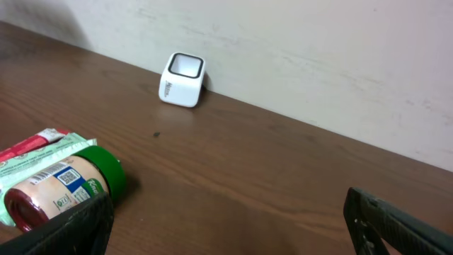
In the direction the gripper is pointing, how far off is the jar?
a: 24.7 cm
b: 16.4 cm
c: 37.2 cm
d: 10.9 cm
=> d
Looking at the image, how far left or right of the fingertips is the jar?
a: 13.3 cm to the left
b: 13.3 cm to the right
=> a
